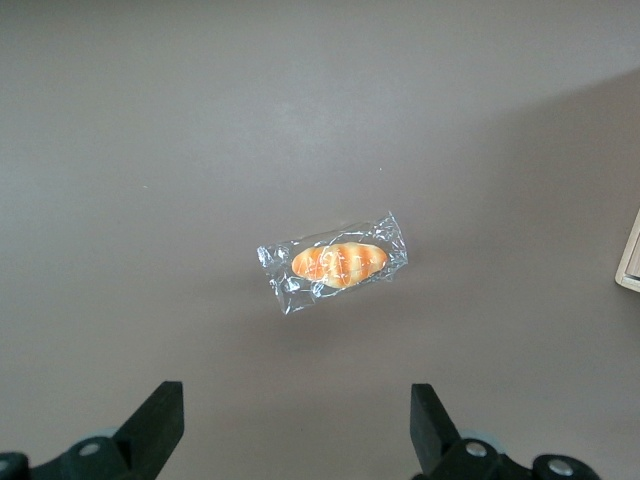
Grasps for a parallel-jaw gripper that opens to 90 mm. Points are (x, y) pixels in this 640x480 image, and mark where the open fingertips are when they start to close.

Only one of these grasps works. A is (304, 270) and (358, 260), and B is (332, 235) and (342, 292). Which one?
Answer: B

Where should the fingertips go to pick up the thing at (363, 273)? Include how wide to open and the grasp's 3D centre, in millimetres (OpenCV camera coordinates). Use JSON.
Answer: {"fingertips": [[333, 236], [343, 292]], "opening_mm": 84, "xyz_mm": [23, 28, 555]}

